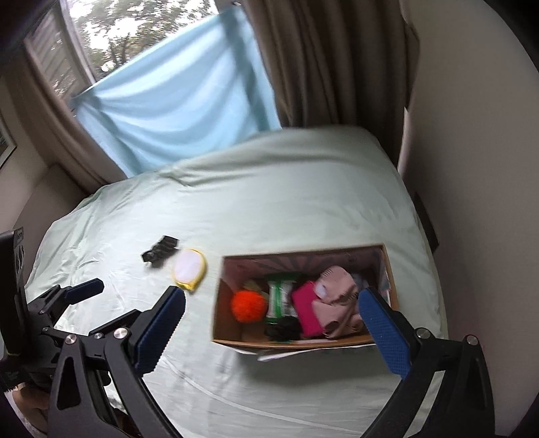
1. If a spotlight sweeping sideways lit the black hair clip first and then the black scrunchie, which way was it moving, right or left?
right
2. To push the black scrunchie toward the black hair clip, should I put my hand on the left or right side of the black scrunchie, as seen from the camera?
right
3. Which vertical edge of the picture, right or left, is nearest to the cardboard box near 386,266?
right
